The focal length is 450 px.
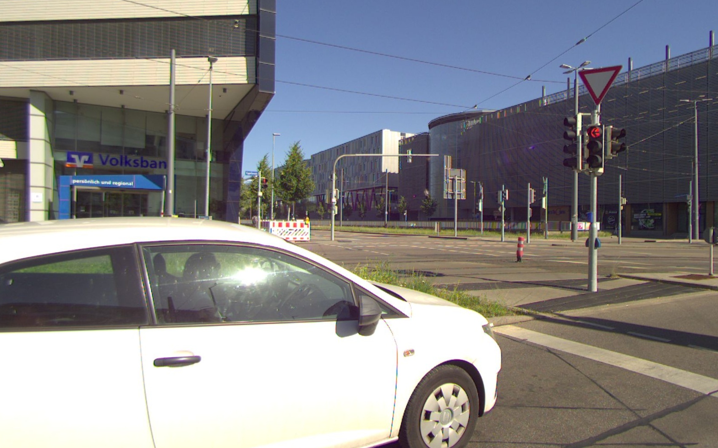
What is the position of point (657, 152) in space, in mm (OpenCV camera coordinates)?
(41452, -9563, 61021)

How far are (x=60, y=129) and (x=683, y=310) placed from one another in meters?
34.2

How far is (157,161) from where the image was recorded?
105ft

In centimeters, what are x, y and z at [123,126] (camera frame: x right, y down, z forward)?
(-1613, -648, 3143)

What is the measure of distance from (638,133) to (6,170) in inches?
2832

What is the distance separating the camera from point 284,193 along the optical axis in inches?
1409

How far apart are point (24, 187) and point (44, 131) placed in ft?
14.2

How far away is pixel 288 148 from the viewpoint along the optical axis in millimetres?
36466

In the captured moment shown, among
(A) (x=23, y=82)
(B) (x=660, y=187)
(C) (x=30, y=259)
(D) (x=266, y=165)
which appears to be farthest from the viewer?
(B) (x=660, y=187)

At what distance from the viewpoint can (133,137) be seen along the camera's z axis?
31.6m

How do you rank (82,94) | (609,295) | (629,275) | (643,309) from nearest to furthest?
(643,309), (609,295), (629,275), (82,94)

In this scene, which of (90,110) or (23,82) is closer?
(23,82)

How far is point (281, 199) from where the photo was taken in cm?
3603

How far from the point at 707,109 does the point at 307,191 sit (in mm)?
53588

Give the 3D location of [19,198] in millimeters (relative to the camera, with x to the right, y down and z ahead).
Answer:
(-21727, -1612, 29675)

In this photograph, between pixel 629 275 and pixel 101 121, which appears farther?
pixel 101 121

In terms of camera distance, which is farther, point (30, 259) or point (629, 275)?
point (629, 275)

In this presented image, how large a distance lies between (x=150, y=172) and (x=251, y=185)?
15176mm

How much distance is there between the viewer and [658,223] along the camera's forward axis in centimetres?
6118

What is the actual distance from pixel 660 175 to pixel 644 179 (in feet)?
6.66

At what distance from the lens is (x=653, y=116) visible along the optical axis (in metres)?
74.7

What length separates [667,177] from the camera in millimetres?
59987

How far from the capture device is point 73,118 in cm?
2994
